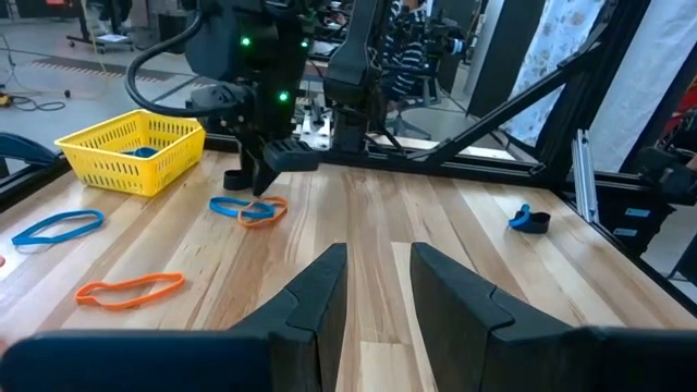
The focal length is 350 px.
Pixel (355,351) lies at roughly 0.274 m from the camera.
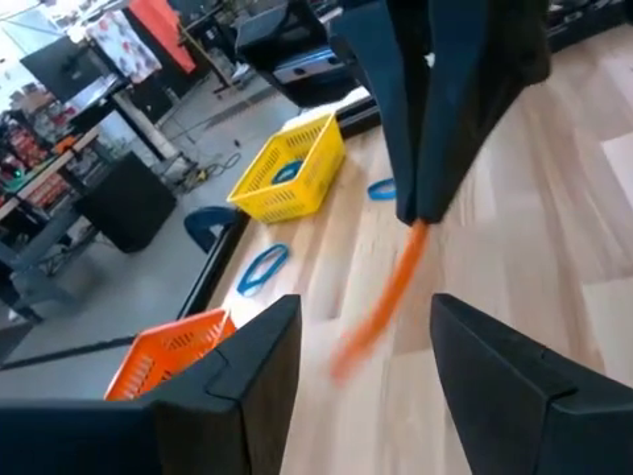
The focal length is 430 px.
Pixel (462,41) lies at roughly 0.134 m from the camera.
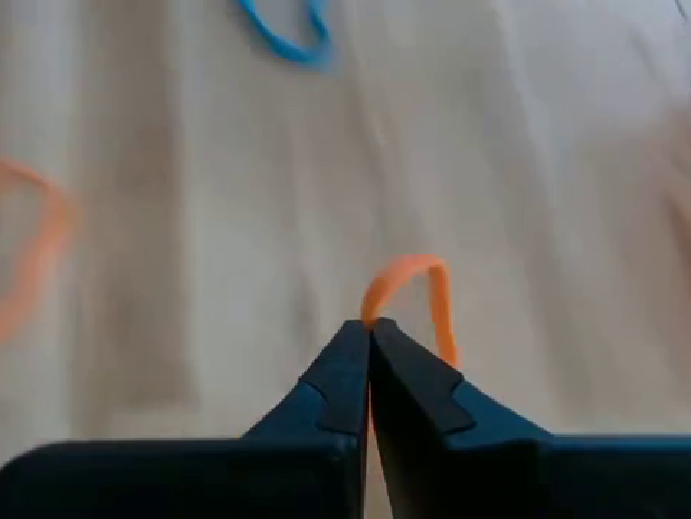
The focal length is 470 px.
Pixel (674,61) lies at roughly 0.192 m from the camera.
